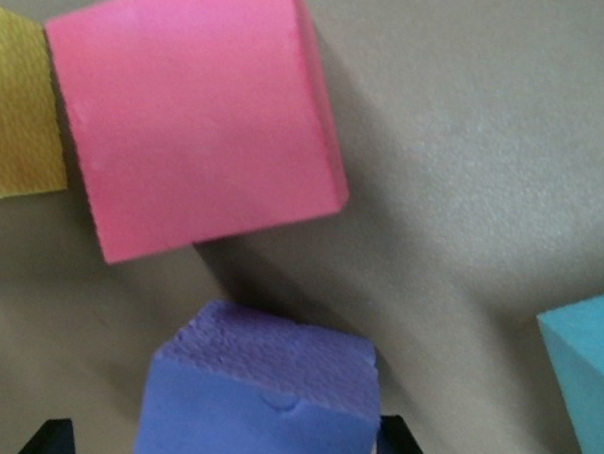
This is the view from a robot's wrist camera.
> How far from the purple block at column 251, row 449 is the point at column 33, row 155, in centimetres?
Roughly 11.8 centimetres
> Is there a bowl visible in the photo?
No, there is no bowl.
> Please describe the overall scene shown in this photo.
Several colored blocks rest on a plain greyish-beige surface, viewed from close up. A pink block is at the upper left beside a partly visible yellow one, a bluish-purple block is at the bottom, and part of a teal block appears at the right edge. Dark tips, apparently belonging to the gripper, are visible along the bottom edge.
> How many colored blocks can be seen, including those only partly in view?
Four blocks.
